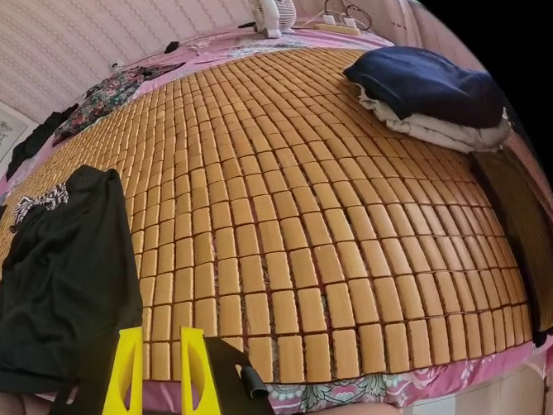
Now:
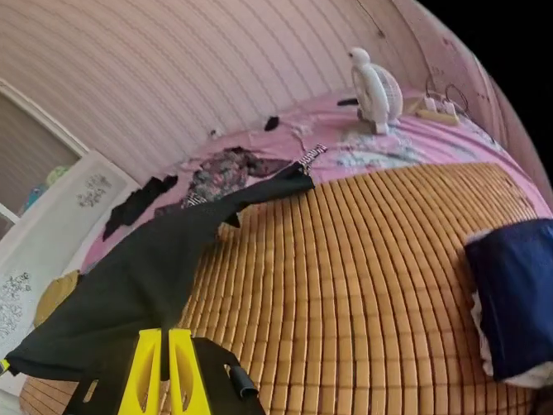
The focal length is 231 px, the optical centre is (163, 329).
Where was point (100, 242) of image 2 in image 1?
[4, 182]
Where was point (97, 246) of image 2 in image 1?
[1, 187]
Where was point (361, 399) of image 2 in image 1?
[262, 155]
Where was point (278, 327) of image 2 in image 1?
[168, 145]
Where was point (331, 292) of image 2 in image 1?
[216, 112]
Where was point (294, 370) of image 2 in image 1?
[188, 160]
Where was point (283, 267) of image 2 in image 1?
[172, 115]
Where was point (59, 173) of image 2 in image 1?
out of view
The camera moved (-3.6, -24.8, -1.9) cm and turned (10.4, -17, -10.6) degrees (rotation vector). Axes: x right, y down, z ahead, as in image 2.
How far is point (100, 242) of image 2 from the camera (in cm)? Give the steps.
Match in image 1: (4, 182)
Lens distortion: too large to triangulate
Depth by eye: about 152.4 cm
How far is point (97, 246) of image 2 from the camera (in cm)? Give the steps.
Match in image 1: (1, 187)
Lens distortion: too large to triangulate
Depth by eye: about 150.7 cm
